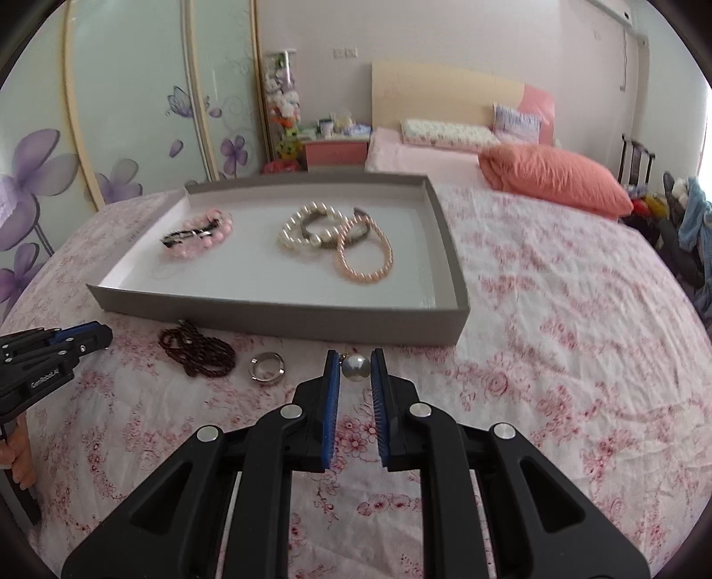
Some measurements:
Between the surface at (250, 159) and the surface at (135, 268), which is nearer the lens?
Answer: Of the surface at (135, 268) and the surface at (250, 159), the one in front from the camera's view is the surface at (135, 268).
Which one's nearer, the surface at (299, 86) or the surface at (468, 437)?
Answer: Of the surface at (468, 437) and the surface at (299, 86), the one nearer the lens is the surface at (468, 437).
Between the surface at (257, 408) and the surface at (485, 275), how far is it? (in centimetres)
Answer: The surface at (257, 408) lies at a distance from the surface at (485, 275) of about 19.6 centimeters.
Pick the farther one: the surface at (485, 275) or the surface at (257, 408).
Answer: Of the surface at (485, 275) and the surface at (257, 408), the camera is farther from the surface at (485, 275).
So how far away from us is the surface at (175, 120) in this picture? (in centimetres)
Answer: The distance between the lens and the surface at (175, 120) is 97.5 centimeters.
